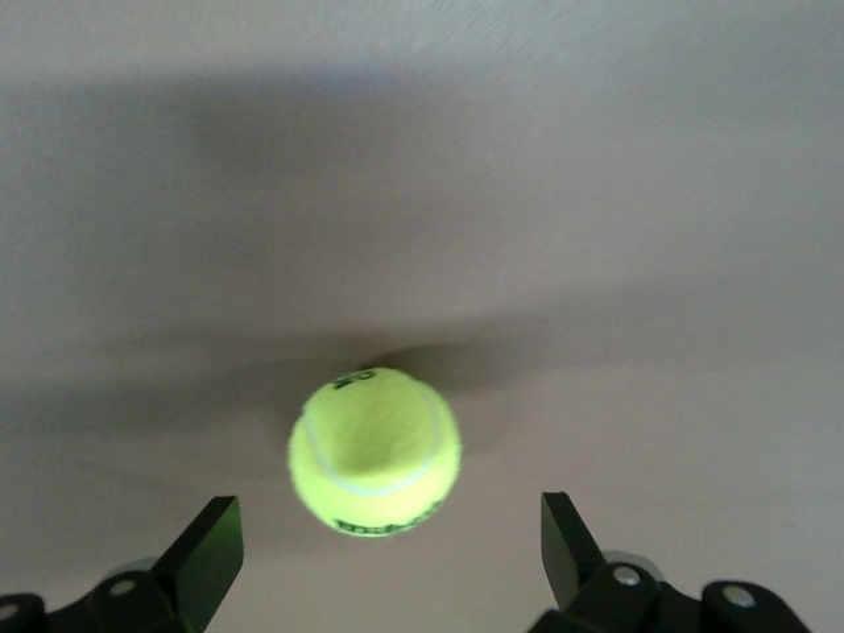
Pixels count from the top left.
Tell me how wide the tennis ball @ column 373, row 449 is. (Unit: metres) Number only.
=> 0.064
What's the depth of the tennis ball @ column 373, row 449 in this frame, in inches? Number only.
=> 7.4
